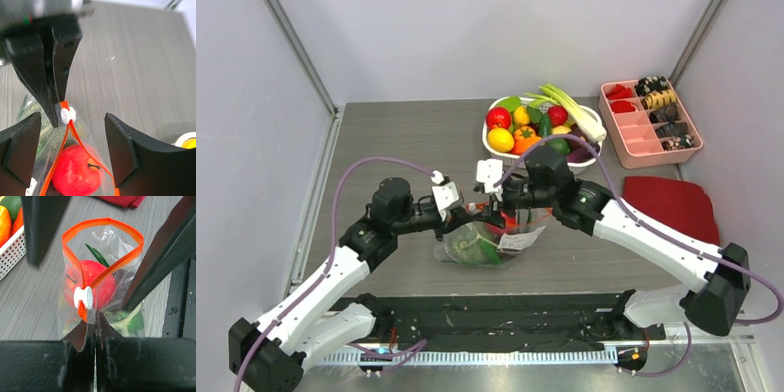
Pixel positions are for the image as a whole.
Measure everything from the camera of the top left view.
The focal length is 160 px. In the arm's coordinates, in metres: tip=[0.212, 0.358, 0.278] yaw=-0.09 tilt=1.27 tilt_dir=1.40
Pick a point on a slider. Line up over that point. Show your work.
Slider: at (66, 114)
Going straight down, the gripper lands at: (71, 118)
Error right in the image ≈ -0.004 m
Error up in the image ≈ 0.004 m
Image right, in the arm's axes = (cos(yaw), sin(yaw)) = (cos(-0.09), sin(-0.09)) = (0.996, -0.090)
Image up, in the arm's axes = (-sin(yaw), cos(yaw)) = (0.090, 0.996)
Move = error right · image right + error up · image up = -0.004 · (0.996, -0.090) + 0.004 · (0.090, 0.996) = (-0.004, 0.004) m
Target = tip + move = (0.212, 0.358) + (-0.004, 0.004) = (0.208, 0.362) m
Distance to move = √((-0.004)² + 0.004²) = 0.006 m
Lined up before moving (within 0.02 m)? 0.006 < 0.02, so yes
